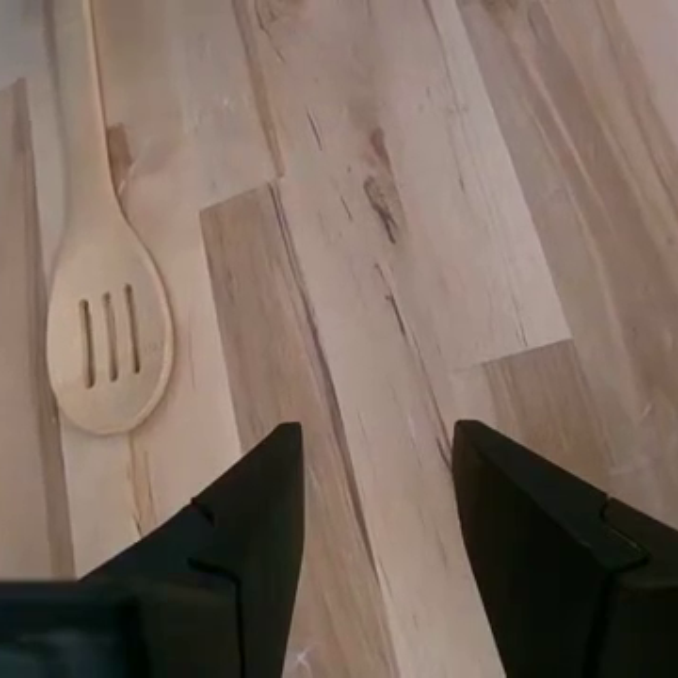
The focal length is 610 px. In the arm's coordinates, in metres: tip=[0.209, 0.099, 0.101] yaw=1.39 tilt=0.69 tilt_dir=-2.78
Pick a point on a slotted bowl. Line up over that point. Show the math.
Slotted bowl: pixel (108, 349)
Spot straight below the gripper: (491, 459)
Gap right in the picture ≈ -0.167 m
Gap up in the picture ≈ 0.051 m
Picture right, in the arm's axes = (cos(yaw), sin(yaw)) = (cos(1.39), sin(1.39)) = (0.180, 0.984)
Picture up, in the arm's axes = (-sin(yaw), cos(yaw)) = (-0.984, 0.180)
Move = gap right · picture right + gap up · picture up = -0.167 · (0.180, 0.984) + 0.051 · (-0.984, 0.180) = (-0.080, -0.155) m
Goal = tip + move = (0.209, 0.099) + (-0.080, -0.155) = (0.129, -0.056) m
Distance to move = √((-0.080)² + (-0.155)²) = 0.174 m
Lined up already (within 0.02 m)? 0.174 ≥ 0.02, so no
